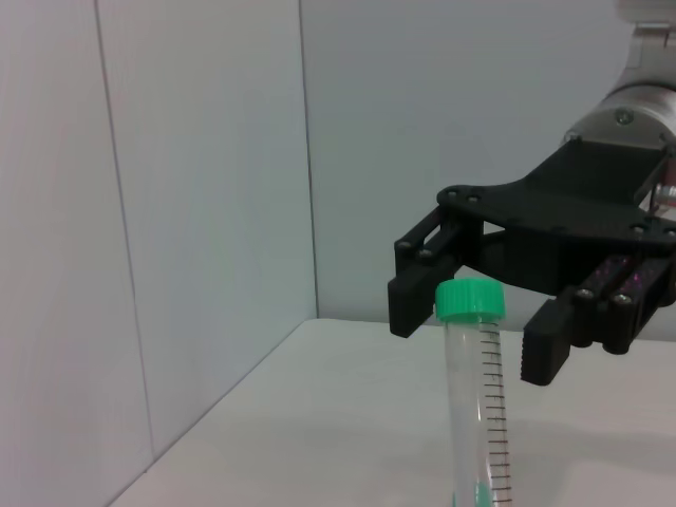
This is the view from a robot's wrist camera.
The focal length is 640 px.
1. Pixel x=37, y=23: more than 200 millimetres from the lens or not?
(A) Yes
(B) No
A
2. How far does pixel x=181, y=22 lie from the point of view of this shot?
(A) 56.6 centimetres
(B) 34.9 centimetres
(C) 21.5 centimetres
A
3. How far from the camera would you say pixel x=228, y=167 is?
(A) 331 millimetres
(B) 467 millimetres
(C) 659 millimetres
C
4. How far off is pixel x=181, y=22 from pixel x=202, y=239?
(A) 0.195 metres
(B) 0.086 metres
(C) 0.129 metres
A
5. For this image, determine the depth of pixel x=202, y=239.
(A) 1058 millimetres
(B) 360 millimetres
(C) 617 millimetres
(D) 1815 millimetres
C
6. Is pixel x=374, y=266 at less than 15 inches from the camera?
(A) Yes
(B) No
B
